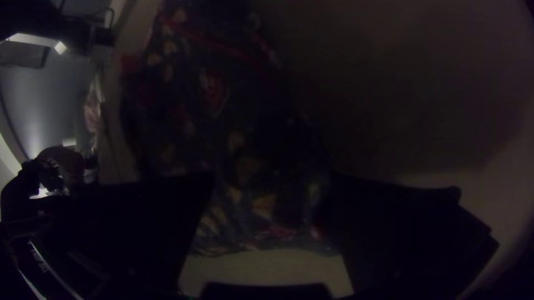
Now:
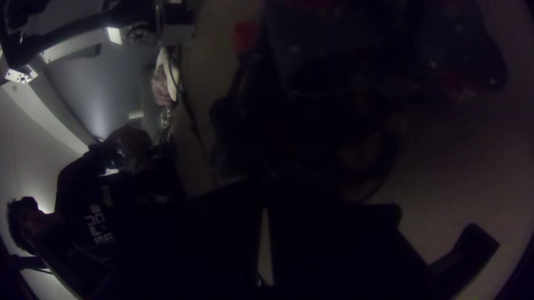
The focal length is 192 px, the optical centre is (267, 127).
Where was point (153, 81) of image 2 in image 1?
[86, 107]
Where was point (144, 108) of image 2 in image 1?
[77, 136]
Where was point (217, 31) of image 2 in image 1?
[124, 51]
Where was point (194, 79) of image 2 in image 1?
[108, 91]
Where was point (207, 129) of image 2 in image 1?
[113, 130]
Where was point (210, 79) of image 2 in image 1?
[116, 88]
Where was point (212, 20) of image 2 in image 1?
[123, 43]
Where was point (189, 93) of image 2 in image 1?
[105, 103]
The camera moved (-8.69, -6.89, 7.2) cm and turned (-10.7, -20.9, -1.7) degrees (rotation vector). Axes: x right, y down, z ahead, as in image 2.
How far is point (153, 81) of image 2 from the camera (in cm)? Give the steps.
Same point in image 1: (86, 107)
Lens distortion: too large to triangulate
Depth by eye ≈ 176.4 cm
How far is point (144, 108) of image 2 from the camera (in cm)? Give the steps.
Same point in image 1: (77, 136)
Lens distortion: too large to triangulate
Depth by eye ≈ 224.0 cm
